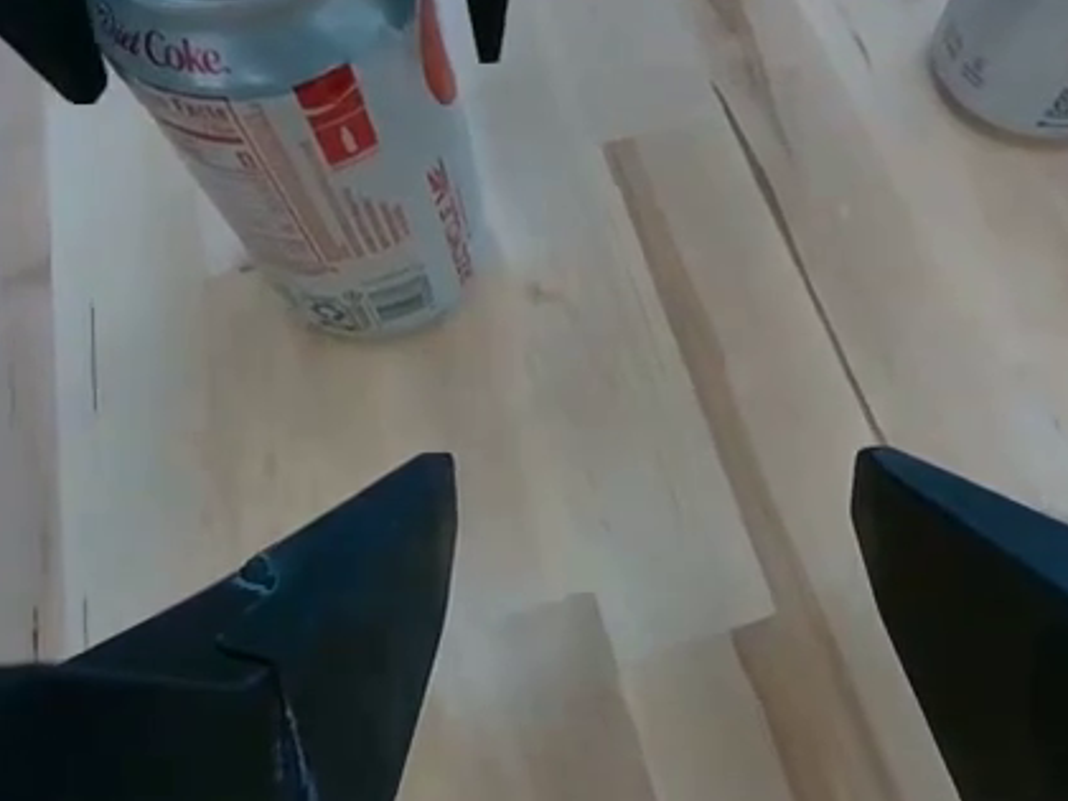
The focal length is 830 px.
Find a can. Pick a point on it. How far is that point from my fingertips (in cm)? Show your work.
Where the fingertips would meet: at (679, 498), depth: about 10.9 cm
Can: at (286, 118), depth: about 15.4 cm
Ahead = object depth - fingertip depth = 15.4 - 10.9 = 4.5 cm
Right of the fingertips: about -6.9 cm
Down from the fingertips: about -6.4 cm
Total distance = sqrt(ahead^2 + right^2 + down^2) = sqrt(4.5^2 + (-6.9)^2 + (-6.4)^2) = 10.4 cm
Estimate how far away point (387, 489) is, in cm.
9.3
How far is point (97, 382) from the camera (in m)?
0.242
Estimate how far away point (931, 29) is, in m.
0.297
